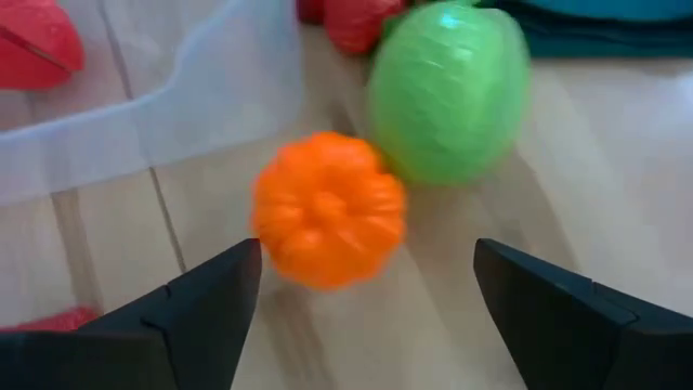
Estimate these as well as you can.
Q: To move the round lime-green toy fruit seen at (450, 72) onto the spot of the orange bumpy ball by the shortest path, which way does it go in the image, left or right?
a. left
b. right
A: a
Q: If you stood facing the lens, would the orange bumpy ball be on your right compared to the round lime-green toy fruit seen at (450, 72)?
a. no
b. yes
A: b
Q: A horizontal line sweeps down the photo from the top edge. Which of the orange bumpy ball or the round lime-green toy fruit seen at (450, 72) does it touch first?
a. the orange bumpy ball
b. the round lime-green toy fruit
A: b
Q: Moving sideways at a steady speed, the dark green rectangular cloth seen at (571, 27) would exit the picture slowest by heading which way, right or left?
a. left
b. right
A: a
